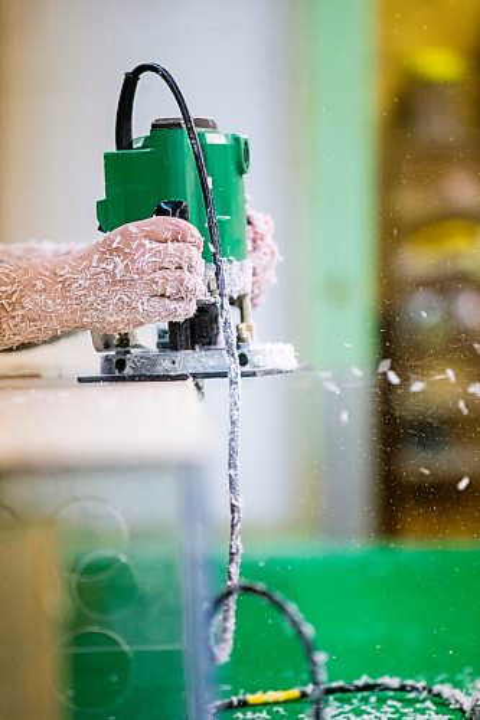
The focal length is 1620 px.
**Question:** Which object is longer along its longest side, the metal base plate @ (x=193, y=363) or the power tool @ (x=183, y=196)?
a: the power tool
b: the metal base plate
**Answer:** a: the power tool

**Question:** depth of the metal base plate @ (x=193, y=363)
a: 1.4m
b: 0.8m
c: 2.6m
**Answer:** a: 1.4m

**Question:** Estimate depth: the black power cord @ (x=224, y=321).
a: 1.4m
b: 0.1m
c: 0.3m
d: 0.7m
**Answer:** a: 1.4m

